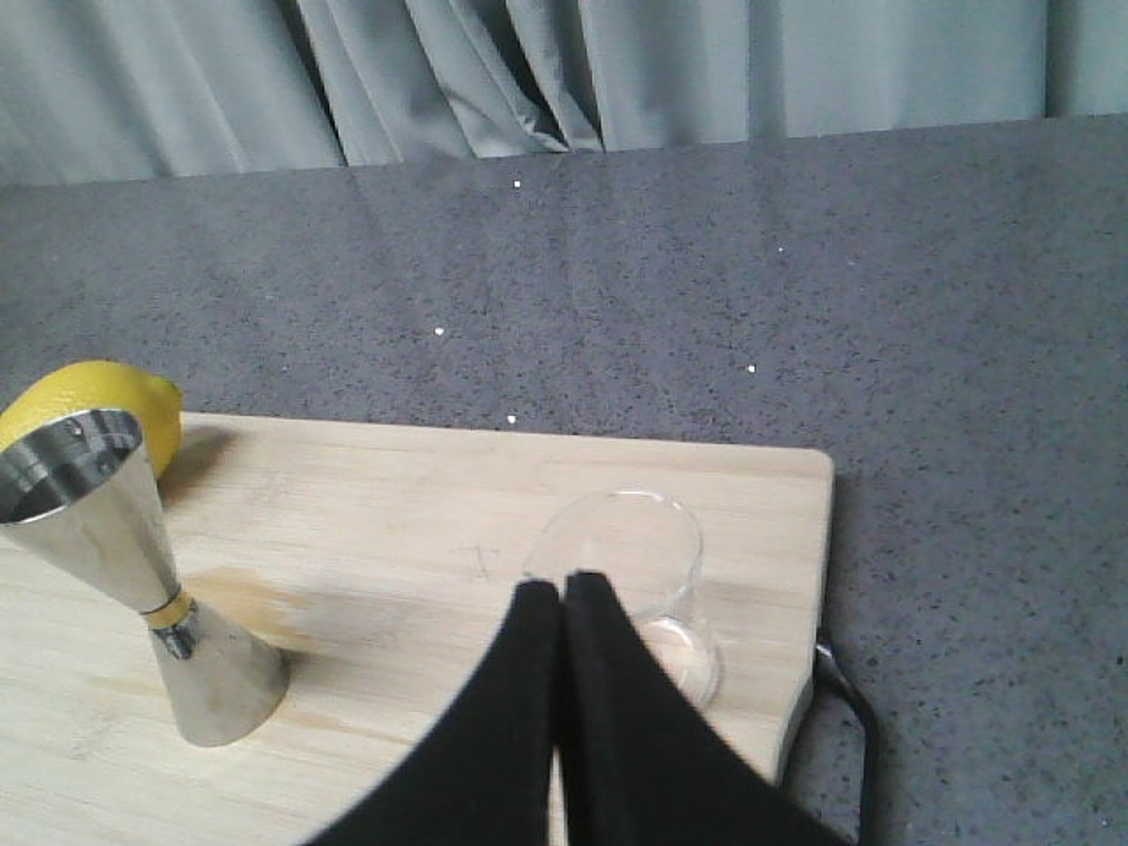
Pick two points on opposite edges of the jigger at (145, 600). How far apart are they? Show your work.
Physical size ≈ 12.4 cm
Endpoints: (39, 429), (232, 741)
Apparent size = √((232 − 39)² + (741 − 429)²) = 367 px
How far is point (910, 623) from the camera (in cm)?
30.2
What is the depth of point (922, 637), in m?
0.297
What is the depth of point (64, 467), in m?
0.265
